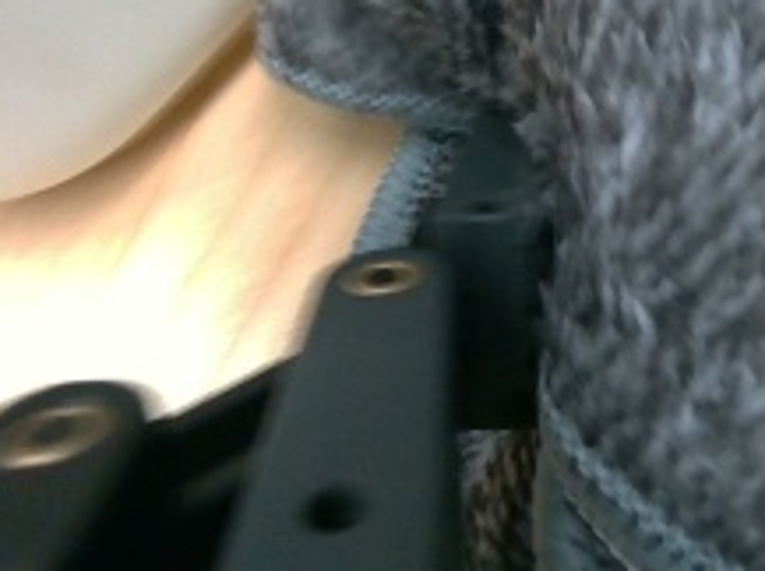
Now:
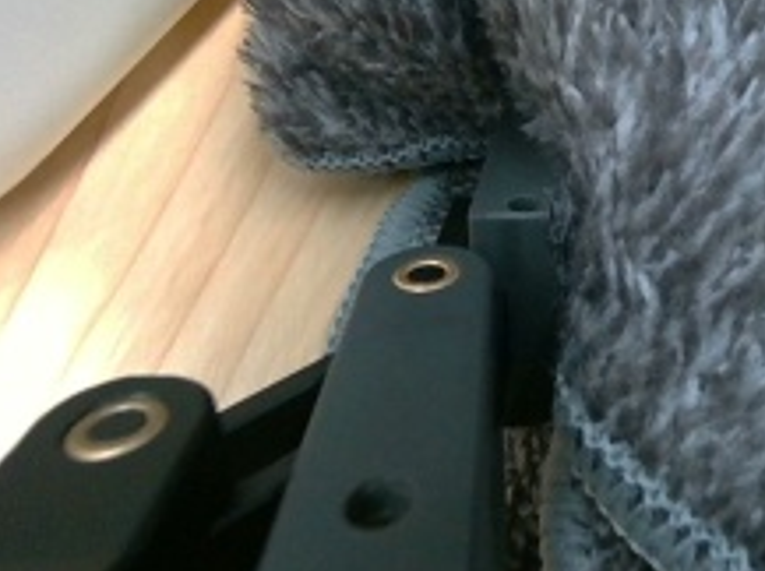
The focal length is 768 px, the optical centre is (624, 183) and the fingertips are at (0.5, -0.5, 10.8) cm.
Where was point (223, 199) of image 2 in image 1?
[316, 160]
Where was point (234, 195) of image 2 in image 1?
[326, 157]
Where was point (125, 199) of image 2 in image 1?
[229, 155]
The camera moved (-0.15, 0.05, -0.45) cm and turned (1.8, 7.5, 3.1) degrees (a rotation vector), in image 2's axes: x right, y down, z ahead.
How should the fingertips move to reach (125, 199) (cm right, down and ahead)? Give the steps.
Match in image 1: (229, 155)
Lens distortion: small
With the camera's turn undone = (229, 155) rotated by (-1.8, -7.5, -3.1) degrees = (92, 204)
Disparity in x = 92 − 125 = -33 px
Pixels from centre = 92 − 624 = -532 px
Depth = (focal length × move right − pixels from centre × move ahead) ÷ disparity = (768 × (-0.15) − (-532) × (-0.45)) ÷ (-33) = (-115.2 − 239.4) ÷ (-33) = -354.6 ÷ (-33) = 10.7 cm
Right of the camera = (x − centre x) × depth ÷ focal length = (125 − 624) × 10.7 ÷ 768 = -7.0 cm
Down from the camera = (y − centre y) × depth ÷ focal length = (199 − 183) × 10.7 ÷ 768 = 0.2 cm
Offset = (right, down, depth) − fingertips = (-7.0, 0.2, 10.7) − (0.5, -0.5, 10.8) = (-7.5, 0.7, -0.1) cm
Between the fingers? no
